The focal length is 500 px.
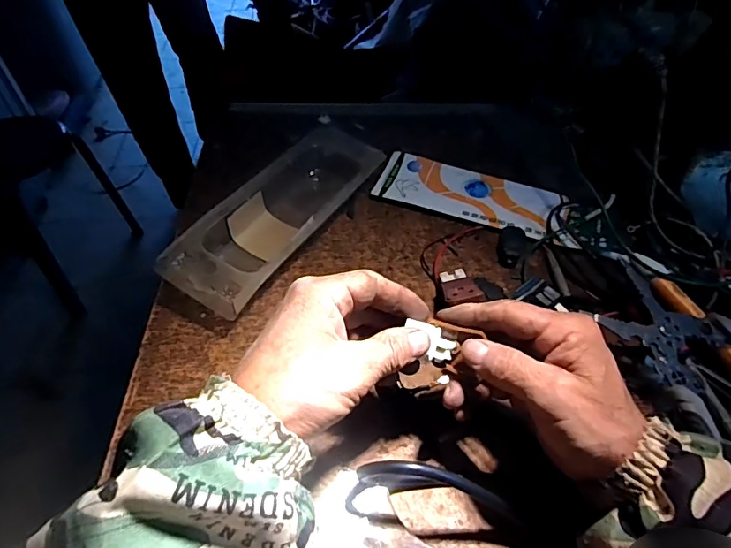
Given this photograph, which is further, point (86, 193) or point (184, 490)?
point (86, 193)

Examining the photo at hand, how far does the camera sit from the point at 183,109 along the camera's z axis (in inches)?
68.41

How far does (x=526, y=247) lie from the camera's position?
0.490 metres

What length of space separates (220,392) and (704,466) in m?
0.245

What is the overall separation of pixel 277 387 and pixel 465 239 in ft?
0.991

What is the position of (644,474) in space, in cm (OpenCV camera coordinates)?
(14.7, 10.5, 26.0)

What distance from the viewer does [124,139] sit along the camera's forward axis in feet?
6.671

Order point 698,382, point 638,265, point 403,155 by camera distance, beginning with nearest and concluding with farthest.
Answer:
point 698,382 → point 638,265 → point 403,155

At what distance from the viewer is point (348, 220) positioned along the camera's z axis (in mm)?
509

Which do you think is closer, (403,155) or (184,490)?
(184,490)

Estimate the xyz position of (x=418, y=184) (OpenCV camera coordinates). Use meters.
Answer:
(0.059, -0.099, 0.547)

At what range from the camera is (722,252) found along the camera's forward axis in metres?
0.458

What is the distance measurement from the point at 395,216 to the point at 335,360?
0.279 m

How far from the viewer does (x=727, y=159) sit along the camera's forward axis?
533 millimetres

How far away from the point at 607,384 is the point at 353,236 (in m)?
0.280

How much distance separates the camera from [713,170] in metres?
0.543

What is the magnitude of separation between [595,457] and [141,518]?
0.743 feet

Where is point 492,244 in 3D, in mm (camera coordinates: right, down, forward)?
(126, -29, 492)

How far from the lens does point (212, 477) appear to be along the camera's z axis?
213 mm

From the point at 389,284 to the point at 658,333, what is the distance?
0.736ft

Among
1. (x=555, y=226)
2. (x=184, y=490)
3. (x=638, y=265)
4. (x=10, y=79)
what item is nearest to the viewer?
(x=184, y=490)

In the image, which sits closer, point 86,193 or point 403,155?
point 403,155

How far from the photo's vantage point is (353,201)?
52.6 centimetres
